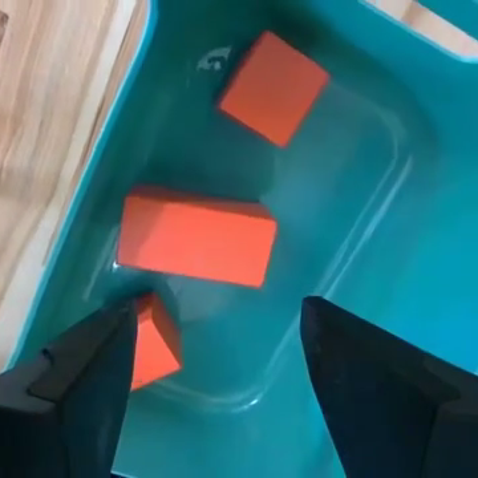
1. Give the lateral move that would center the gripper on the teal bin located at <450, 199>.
0.099m to the right
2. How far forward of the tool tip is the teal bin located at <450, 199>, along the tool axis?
0.076m
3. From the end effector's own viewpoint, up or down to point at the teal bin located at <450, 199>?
up
